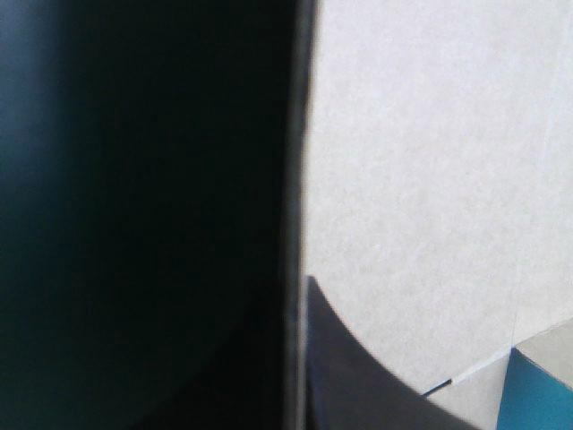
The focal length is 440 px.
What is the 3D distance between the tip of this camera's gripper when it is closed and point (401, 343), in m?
0.119

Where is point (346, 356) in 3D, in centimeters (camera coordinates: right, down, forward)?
(1.1, 2.9, 7.8)

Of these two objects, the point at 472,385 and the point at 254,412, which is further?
the point at 472,385

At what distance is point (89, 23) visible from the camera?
4.26 inches

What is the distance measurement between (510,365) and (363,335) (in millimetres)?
152

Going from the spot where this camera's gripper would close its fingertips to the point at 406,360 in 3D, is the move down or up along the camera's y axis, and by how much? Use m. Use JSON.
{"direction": "down", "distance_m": 0.052}

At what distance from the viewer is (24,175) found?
10.7cm

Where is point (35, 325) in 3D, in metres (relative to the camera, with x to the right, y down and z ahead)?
(-0.064, 0.034, 0.116)

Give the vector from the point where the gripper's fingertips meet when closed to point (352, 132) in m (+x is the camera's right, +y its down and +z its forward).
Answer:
(0.025, -0.055, 0.047)

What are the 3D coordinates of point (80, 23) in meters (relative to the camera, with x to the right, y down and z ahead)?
(-0.049, -0.041, 0.107)

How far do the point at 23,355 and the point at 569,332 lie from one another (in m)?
0.344

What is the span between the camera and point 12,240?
10.9 cm

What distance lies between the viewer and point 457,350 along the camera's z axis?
0.249 m

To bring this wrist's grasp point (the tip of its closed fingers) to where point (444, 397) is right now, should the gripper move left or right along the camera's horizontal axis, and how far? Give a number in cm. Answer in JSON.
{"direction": "right", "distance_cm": 8.9}

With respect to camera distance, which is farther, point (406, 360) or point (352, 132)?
point (406, 360)

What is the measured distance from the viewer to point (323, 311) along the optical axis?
3.73 inches

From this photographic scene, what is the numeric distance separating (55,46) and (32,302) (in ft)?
0.211

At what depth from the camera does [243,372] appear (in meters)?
0.074

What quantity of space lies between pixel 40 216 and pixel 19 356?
3.8 cm

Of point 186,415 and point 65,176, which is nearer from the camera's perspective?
point 186,415

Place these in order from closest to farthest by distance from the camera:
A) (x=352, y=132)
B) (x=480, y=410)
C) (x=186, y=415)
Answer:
(x=186, y=415), (x=352, y=132), (x=480, y=410)

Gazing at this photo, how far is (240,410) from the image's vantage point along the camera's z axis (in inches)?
2.45

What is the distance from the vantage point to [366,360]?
0.077m

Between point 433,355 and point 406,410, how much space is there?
0.193 metres

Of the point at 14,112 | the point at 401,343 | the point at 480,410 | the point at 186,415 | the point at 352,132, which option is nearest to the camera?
the point at 186,415

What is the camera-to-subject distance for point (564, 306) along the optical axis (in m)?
0.325

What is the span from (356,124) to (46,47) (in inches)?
4.14
